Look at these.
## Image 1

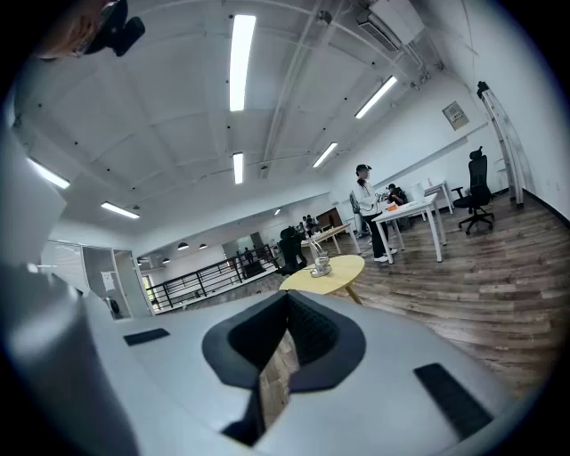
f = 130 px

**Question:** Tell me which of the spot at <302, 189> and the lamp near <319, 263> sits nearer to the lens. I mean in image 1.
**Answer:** Closer: the lamp near <319, 263>

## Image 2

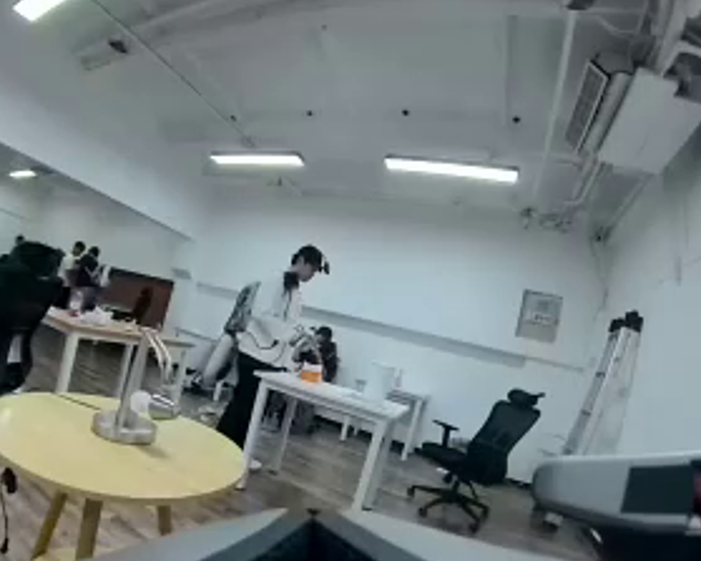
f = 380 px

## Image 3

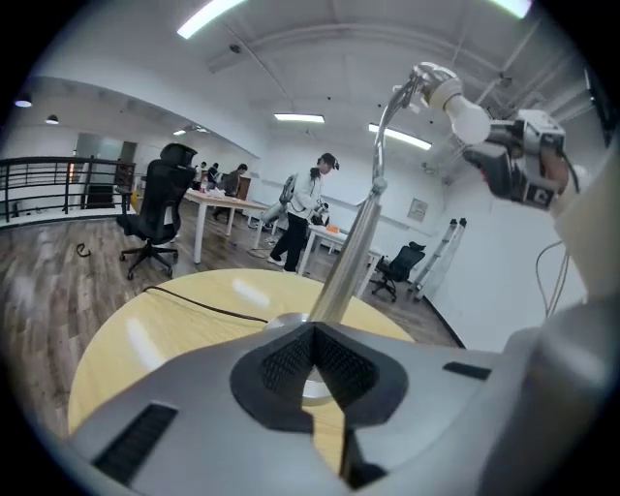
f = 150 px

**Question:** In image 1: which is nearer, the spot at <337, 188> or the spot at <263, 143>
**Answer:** The spot at <263, 143>.

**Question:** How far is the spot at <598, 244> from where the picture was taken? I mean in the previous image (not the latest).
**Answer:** Approximately 4.22 metres.

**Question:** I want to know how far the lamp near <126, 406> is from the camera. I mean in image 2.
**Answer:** Depth: 0.73 metres.

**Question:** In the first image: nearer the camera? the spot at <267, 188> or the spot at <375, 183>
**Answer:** Closer: the spot at <375, 183>

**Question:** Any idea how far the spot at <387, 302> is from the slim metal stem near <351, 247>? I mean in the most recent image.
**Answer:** I'd say 2.49 metres.

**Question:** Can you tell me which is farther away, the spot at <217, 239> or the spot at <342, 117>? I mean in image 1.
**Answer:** The spot at <217, 239>, I'd say.

